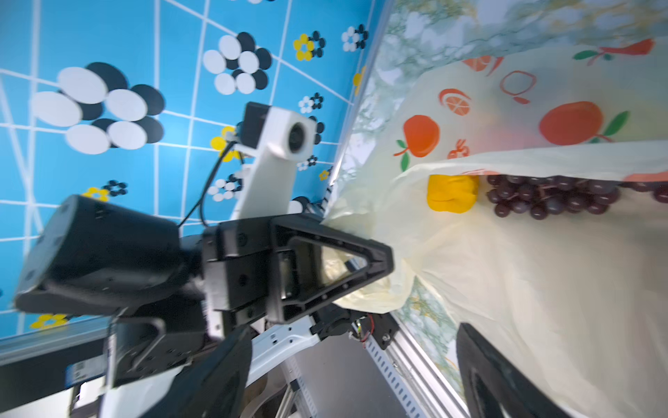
Q: For the point at (122, 329) and the point at (539, 113), which is farther from the camera?
A: the point at (539, 113)
Q: Distance between the point at (122, 329) and the point at (539, 113) please
A: roughly 44.1 centimeters
Q: Identify the one closer to the camera: the point at (350, 258) or the point at (333, 51).
A: the point at (350, 258)
Q: Report the point-to-point distance between the point at (350, 258) and the point at (500, 102).
A: roughly 27.0 centimeters
Q: Who's closer to the camera, the point at (500, 102) or the point at (446, 399)?
A: the point at (500, 102)
Q: Depth of the point at (217, 211) from the viewer?
A: roughly 56.4 centimeters
